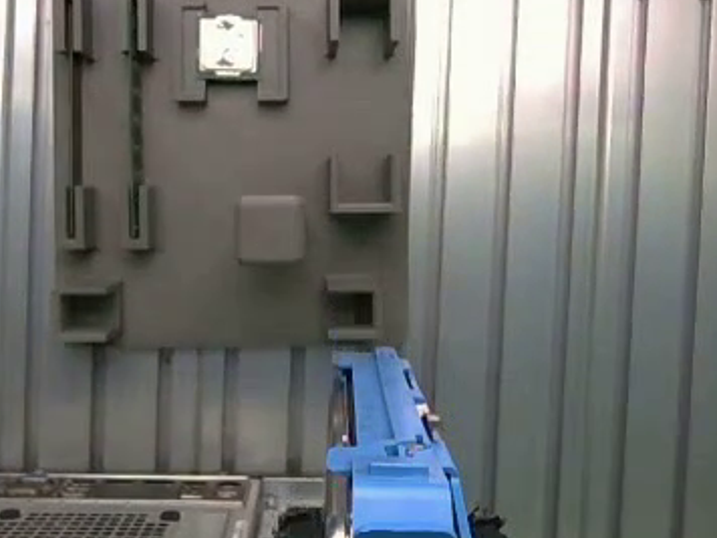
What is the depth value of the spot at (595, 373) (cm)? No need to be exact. 49
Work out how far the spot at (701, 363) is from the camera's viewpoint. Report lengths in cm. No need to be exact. 49
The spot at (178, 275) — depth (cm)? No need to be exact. 46
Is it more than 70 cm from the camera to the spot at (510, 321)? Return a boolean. false
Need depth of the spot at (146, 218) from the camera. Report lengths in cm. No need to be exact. 44
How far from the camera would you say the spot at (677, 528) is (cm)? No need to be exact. 50
